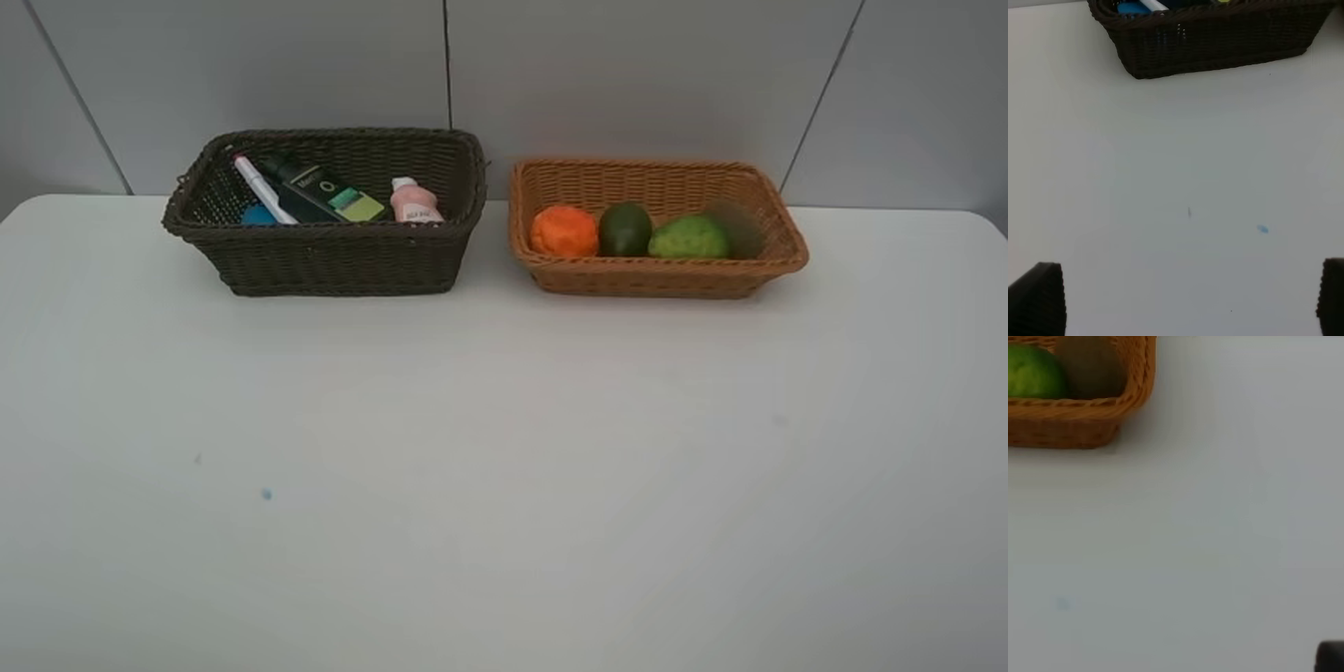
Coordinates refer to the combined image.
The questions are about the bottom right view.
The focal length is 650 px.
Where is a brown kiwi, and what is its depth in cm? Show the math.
Position in the image: (1090, 363)
Endpoints: (1065, 371), (1118, 352)
Span in pixels = √((1118 − 1065)² + (371 − 352)²) = 56 px
True span ≈ 4.9 cm
Depth = focal length × true span ÷ span in pixels = 650 × 4.9 ÷ 56 = 56.9 cm
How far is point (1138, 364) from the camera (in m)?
0.548
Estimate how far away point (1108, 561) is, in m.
0.477
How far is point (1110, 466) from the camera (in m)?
0.545
